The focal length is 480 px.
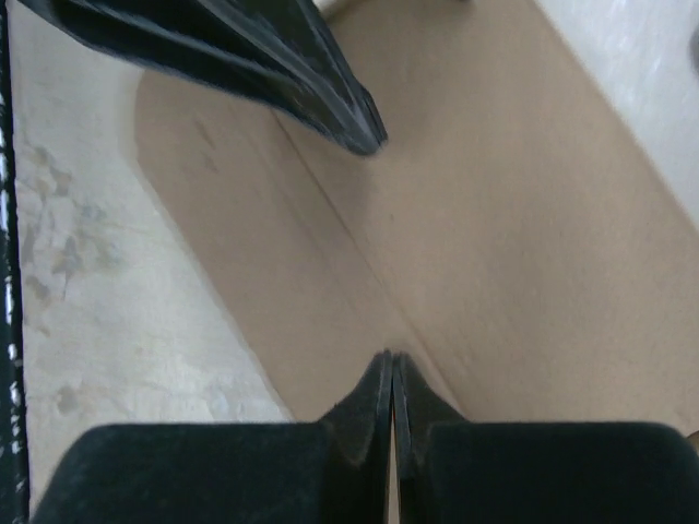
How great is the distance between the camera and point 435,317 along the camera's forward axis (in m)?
0.156

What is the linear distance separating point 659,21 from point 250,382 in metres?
0.228

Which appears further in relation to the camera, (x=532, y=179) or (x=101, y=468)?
(x=532, y=179)

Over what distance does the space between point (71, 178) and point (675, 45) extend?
0.276 meters

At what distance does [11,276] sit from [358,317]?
0.622ft

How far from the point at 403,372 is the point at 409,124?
0.085m

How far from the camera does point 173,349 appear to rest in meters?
0.229

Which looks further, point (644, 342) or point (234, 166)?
point (234, 166)

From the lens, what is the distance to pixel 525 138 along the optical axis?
15.0cm

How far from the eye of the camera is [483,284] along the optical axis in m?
0.152

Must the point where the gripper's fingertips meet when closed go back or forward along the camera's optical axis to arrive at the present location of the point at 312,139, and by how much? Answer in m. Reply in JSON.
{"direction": "forward", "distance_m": 0.026}

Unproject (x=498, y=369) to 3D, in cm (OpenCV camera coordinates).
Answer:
(4.8, 3.5, 14.8)

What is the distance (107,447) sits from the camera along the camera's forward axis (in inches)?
1.41

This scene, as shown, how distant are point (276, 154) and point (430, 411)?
4.69 inches

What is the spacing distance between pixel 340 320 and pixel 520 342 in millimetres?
62

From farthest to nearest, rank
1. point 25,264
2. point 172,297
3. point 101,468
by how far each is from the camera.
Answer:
point 25,264
point 172,297
point 101,468

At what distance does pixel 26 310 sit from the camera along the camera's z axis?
0.823ft

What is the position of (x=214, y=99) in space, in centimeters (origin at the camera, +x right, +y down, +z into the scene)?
(-5.2, -6.4, 19.3)

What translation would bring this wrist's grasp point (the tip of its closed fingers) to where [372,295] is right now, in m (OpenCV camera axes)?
(-0.006, -0.017, 0.017)

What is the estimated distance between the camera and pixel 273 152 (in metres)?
0.180

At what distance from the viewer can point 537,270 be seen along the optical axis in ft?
0.482

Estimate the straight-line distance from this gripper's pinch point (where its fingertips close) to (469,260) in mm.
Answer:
39

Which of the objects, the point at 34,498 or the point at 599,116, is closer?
the point at 599,116

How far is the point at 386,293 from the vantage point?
0.534ft

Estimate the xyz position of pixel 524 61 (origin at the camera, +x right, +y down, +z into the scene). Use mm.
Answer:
(58, -66, 151)

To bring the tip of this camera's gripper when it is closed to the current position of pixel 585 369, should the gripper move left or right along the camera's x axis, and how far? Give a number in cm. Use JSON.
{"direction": "right", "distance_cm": 5.9}

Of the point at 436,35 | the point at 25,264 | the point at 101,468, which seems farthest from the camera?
the point at 25,264
